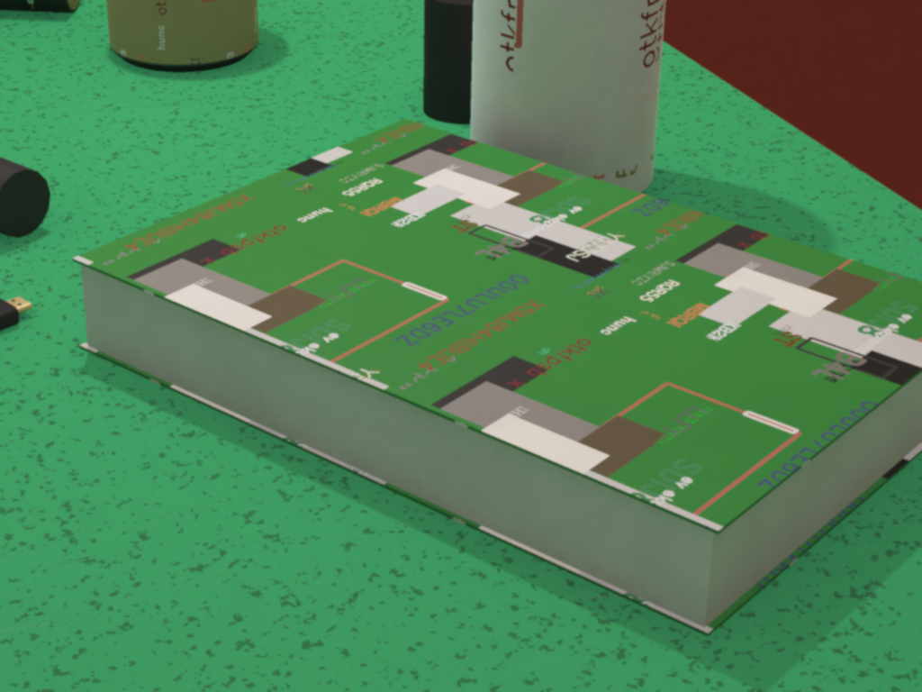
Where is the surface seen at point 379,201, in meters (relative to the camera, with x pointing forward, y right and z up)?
(0.626, -0.027, 0.048)

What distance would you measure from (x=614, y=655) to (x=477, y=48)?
0.948ft

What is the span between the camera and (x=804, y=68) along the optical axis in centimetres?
312.7

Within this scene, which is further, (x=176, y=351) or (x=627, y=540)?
(x=176, y=351)

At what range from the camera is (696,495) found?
0.469 meters

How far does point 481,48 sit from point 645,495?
0.258 metres

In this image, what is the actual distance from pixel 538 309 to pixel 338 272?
0.065 m

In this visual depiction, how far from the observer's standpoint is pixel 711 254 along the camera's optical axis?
0.594 m

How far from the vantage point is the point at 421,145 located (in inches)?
26.37

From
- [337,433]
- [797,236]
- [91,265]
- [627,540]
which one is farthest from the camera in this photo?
[797,236]

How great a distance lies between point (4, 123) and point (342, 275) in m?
0.250

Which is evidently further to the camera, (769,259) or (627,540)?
(769,259)

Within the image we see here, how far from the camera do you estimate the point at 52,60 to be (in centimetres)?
83.3

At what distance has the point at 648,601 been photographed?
1.578 feet

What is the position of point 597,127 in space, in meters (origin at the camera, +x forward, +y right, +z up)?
(0.674, 0.049, 0.078)

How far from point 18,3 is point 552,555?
1.623ft

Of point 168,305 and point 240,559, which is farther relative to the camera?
point 168,305

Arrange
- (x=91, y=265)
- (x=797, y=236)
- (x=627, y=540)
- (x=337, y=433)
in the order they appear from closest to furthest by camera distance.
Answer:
(x=627, y=540) → (x=337, y=433) → (x=91, y=265) → (x=797, y=236)

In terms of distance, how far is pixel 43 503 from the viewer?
518mm

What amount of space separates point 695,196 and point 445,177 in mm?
116

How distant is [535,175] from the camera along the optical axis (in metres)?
0.648

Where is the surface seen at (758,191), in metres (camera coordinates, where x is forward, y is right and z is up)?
(0.719, 0.113, 0.059)

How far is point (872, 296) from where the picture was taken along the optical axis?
0.570 metres
